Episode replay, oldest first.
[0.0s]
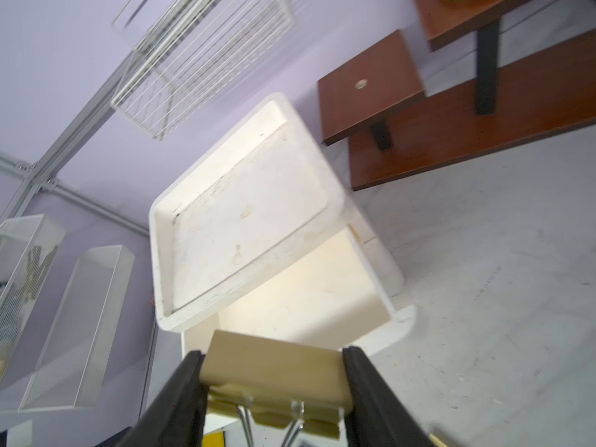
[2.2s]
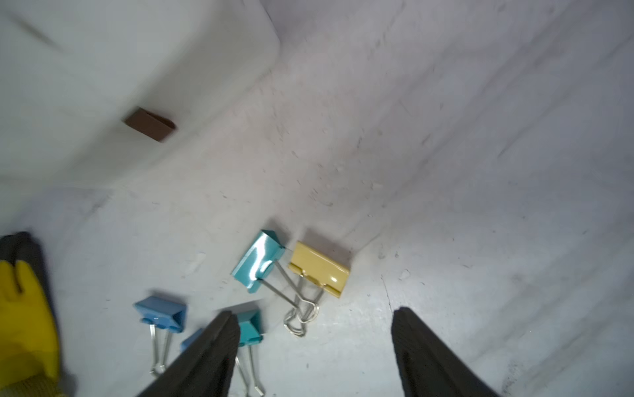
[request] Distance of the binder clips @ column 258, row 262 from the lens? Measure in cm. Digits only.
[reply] 20.6
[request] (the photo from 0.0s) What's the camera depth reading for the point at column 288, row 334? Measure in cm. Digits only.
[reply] 31.3
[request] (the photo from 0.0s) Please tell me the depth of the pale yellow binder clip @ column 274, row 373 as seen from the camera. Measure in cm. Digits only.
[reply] 8.2
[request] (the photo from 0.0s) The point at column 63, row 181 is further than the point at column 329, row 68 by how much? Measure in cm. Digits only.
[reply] 12.6
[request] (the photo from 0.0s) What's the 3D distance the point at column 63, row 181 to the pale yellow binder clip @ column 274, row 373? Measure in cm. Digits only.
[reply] 85.0
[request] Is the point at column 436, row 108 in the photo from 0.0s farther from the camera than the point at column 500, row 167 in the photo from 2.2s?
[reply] Yes.
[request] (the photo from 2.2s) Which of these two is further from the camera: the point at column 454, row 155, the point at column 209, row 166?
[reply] point at column 209, row 166
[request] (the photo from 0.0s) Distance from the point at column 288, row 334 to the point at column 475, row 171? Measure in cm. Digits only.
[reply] 38.3
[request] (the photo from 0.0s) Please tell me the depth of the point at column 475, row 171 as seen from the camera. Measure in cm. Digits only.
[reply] 44.3
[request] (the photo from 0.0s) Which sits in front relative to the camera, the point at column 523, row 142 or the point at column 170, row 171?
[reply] point at column 523, row 142
